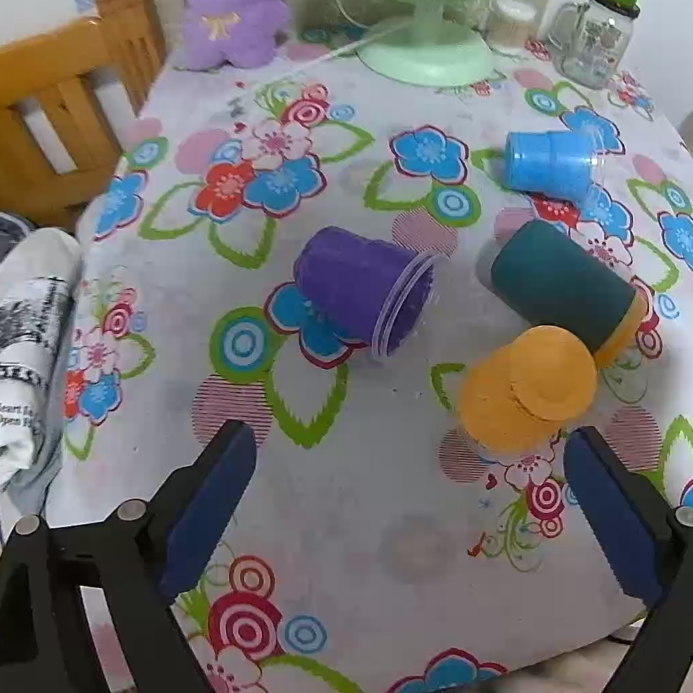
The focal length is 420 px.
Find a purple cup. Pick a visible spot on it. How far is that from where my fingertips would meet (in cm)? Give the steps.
Where the fingertips would meet: at (405, 417), depth ~ 13.1 cm
Purple cup: at (364, 290), depth ~ 23.5 cm
Forward = object depth - fingertip depth = 23.5 - 13.1 = 10.4 cm
Right of the fingertips ~ -2.4 cm
Down from the fingertips ~ -4.6 cm
Distance = sqrt(forward**2 + right**2 + down**2) = sqrt(10.4**2 + (-2.4)**2 + (-4.6)**2) = 11.6 cm
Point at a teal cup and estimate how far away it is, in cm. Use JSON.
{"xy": [562, 289], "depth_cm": 26.7}
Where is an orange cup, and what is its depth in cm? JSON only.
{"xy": [528, 388], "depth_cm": 19.9}
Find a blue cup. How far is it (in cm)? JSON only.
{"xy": [552, 165], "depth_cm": 32.1}
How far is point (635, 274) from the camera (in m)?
0.339
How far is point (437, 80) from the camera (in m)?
0.429
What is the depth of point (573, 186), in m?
0.327
